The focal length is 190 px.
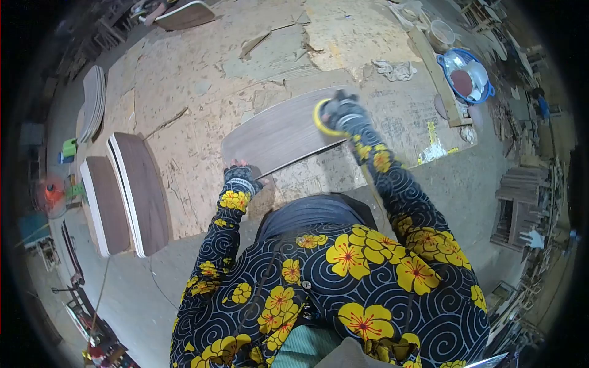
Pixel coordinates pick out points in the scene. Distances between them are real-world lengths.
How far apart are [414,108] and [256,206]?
0.701 m

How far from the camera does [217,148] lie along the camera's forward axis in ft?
1.984

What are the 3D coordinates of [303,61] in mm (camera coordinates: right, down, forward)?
(33, -466, 553)

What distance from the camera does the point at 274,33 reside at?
0.525 metres

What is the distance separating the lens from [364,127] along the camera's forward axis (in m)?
0.382

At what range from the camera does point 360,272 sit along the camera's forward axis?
0.206 meters

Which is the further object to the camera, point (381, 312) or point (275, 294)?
point (275, 294)

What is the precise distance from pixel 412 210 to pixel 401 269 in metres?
0.154

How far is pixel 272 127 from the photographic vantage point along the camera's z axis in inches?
20.99

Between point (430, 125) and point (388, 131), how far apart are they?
21.5 cm

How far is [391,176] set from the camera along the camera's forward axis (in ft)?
1.117

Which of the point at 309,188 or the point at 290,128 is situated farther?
the point at 309,188

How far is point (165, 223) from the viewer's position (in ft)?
2.068

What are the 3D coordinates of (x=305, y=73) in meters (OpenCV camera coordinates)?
(0.040, -0.414, 0.561)

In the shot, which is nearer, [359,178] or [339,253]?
[339,253]

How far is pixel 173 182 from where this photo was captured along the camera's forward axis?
2.031 ft

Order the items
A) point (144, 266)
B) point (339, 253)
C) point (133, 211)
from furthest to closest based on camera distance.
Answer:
point (144, 266) > point (133, 211) > point (339, 253)

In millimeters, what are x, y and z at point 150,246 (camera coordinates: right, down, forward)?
(-527, 198, 523)

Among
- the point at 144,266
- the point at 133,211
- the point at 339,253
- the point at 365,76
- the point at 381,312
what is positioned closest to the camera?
the point at 381,312

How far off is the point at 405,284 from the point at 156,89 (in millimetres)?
987

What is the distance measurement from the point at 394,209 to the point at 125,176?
775 millimetres

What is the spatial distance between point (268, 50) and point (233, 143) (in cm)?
37.9

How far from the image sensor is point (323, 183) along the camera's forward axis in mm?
607
